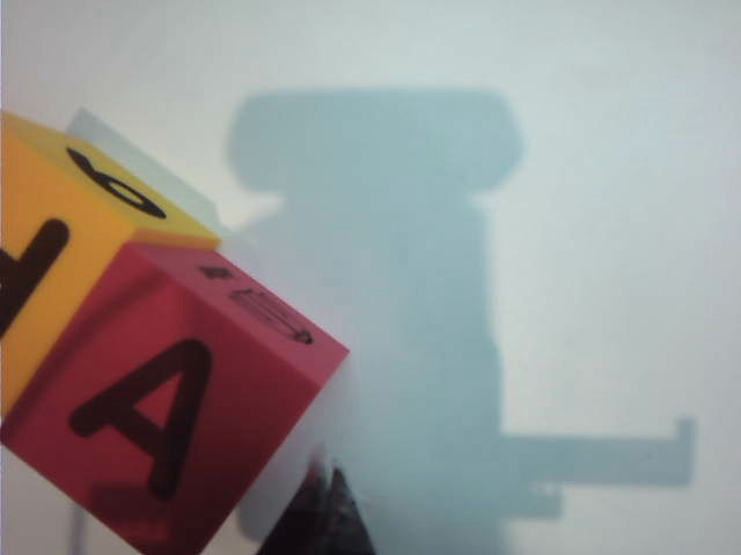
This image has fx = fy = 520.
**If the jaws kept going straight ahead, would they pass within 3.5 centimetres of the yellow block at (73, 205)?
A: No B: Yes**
A

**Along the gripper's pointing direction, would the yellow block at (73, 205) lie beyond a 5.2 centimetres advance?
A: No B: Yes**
A

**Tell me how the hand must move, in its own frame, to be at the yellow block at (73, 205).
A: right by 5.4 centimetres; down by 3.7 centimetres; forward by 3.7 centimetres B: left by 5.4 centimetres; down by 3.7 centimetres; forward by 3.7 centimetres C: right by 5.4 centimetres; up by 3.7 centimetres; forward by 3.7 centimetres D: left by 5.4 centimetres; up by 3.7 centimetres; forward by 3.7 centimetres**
D

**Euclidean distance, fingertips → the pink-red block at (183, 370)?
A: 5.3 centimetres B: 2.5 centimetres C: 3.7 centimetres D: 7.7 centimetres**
C

